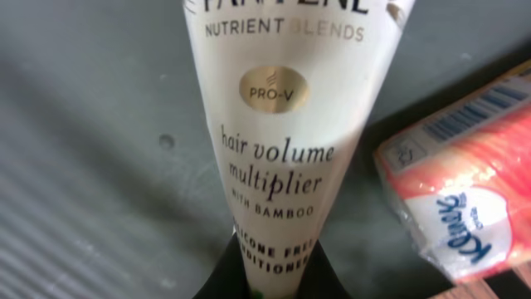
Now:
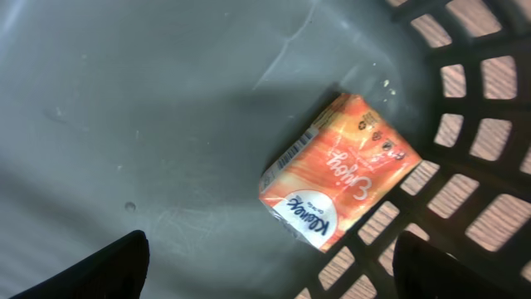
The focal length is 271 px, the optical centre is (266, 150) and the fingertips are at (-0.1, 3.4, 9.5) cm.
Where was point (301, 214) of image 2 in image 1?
[452, 224]
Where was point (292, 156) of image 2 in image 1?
[470, 124]
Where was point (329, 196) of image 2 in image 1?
[508, 206]
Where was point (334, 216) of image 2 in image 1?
[506, 239]
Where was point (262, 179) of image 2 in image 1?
[389, 150]
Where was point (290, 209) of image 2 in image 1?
[438, 212]
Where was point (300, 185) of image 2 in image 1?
[478, 178]
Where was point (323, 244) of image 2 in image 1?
[466, 275]
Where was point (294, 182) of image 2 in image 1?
[469, 170]
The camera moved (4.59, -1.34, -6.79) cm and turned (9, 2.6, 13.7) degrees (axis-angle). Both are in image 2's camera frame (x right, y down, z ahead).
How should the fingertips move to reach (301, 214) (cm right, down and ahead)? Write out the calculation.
Same point in image 1: (452, 224)
Lens distortion: small
With the camera's turn undone = (452, 224) rotated by (-9, -2.6, -13.7) degrees = (459, 222)
Parallax in x = 459 - 301 = 158 px
Pixels from centre = 459 - 266 = 193 px
Depth = (focal length × move right - pixels from centre × move ahead) / parallax = (271 × 4.59 - 193 × (-6.79)) / 158 = (1243.89 - (-1310.47)) / 158 = 2554.36 / 158 = 16.2 cm
Right of the camera = (x - centre x) × depth / focal length = (301 - 266) × 16.2 / 271 = 2.1 cm
Down from the camera = (y - centre y) × depth / focal length = (214 - 150) × 16.2 / 271 = 3.8 cm
Offset = (right, down, depth) - fingertips = (2.1, 3.8, 16.2) - (-0.1, 3.4, 9.5) = (2.2, 0.4, 6.7) cm
Between the fingers? no
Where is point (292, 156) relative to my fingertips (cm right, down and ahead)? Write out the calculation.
Same point in image 1: (470, 124)
Lens distortion: small
With the camera's turn undone = (470, 124) rotated by (-9, -2.6, -13.7) degrees = (442, 122)
Parallax in x = 442 - 292 = 150 px
Pixels from centre = 442 - 266 = 176 px
Depth = (focal length × move right - pixels from centre × move ahead) / parallax = (271 × 4.59 - 176 × (-6.79)) / 150 = (1243.89 - (-1195.04)) / 150 = 2438.93 / 150 = 16.3 cm
Right of the camera = (x - centre x) × depth / focal length = (292 - 266) × 16.3 / 271 = 1.6 cm
Down from the camera = (y - centre y) × depth / focal length = (156 - 150) × 16.3 / 271 = 0.4 cm
Offset = (right, down, depth) - fingertips = (1.6, 0.4, 16.3) - (-0.1, 3.4, 9.5) = (1.7, -3.0, 6.8) cm
Between the fingers? no
